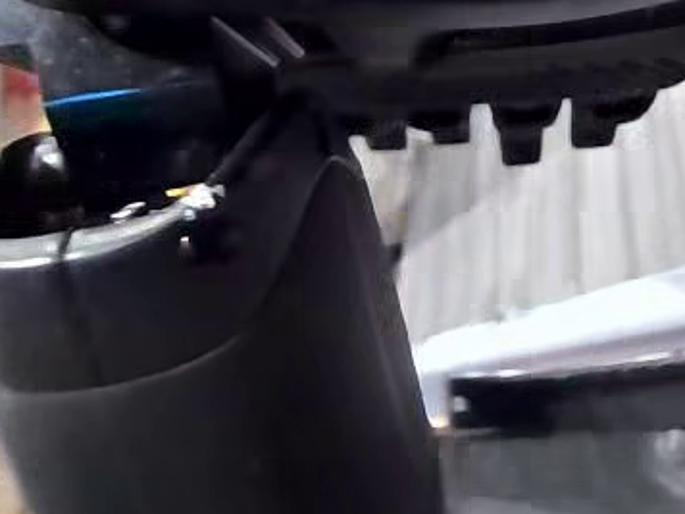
Q1. Compute the depth of the surface at (551,2) in camera coordinates. Give it in millimetres. Number only.
A1. 47

Q2. What depth would a depth sensor at the camera report for the surface at (412,443)? Give it in millimetres. Number only.
A2. 74

Q3. Could you check which is nearer to the camera, the surface at (653,418) or the surface at (279,357)?
A3. surface at (279,357)

Q4. So how far is the surface at (199,258) from the surface at (406,31)? Give it in millimetres. Number only.
A4. 28

Q5. Find the distance between the surface at (406,31) and the camera. Give it in millimetres. Number only.
A5. 53

